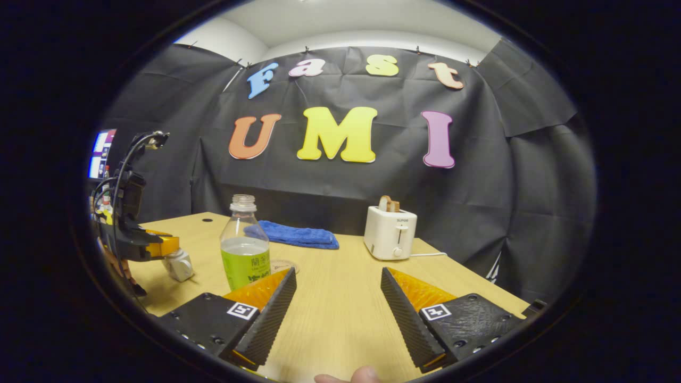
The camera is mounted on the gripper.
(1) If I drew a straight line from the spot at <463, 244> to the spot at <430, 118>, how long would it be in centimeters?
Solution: ~68.9 centimeters
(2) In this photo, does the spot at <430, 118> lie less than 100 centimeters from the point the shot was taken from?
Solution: Yes
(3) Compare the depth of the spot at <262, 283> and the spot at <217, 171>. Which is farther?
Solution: The spot at <217, 171>
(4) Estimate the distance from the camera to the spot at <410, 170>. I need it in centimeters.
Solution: ~66.3 centimeters
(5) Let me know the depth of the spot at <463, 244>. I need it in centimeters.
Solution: ~62.4 centimeters
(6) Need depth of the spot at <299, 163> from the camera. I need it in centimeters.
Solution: ~74.7 centimeters
